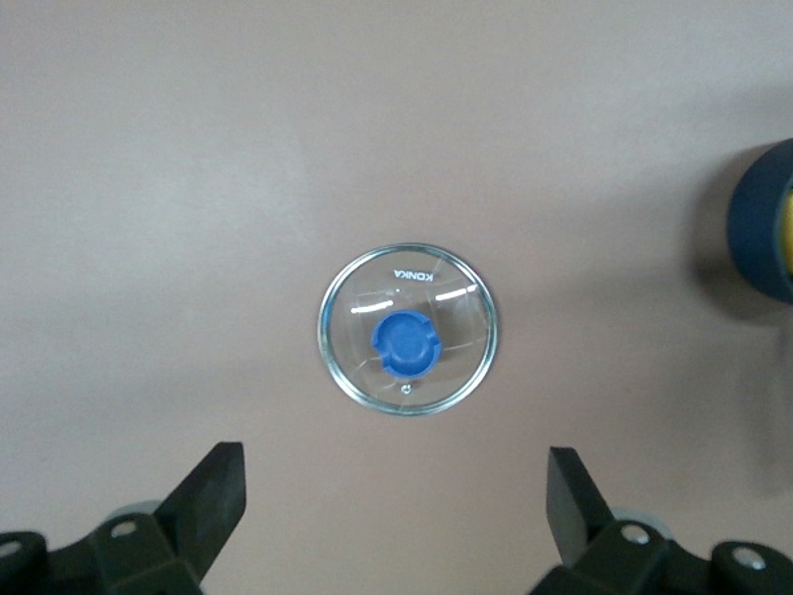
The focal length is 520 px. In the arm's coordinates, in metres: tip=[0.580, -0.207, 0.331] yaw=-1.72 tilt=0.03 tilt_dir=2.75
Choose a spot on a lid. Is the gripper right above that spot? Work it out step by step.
Lid: at (408, 330)
Going straight down, the gripper lands at: (420, 314)
Gap right in the image: about -0.010 m
Gap up in the image: about -0.014 m
Image right, in the arm's axes = (cos(yaw), sin(yaw)) = (cos(-1.72), sin(-1.72)) = (-0.149, -0.989)
Image up, in the arm's axes = (-sin(yaw), cos(yaw)) = (0.989, -0.149)
Move = gap right * image right + gap up * image up = -0.010 * (-0.149, -0.989) + (-0.014) * (0.989, -0.149) = (-0.012, 0.012) m
New position = tip + move = (0.580, -0.207) + (-0.012, 0.012) = (0.568, -0.195) m
Distance to move = sqrt((-0.012)^2 + 0.012^2) = 0.017 m
Lined up (within 0.02 m)? 0.017 < 0.02, so yes
